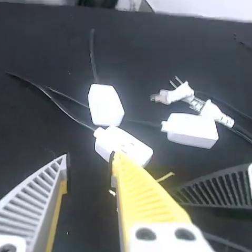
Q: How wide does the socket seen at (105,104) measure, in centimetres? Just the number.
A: 3.4
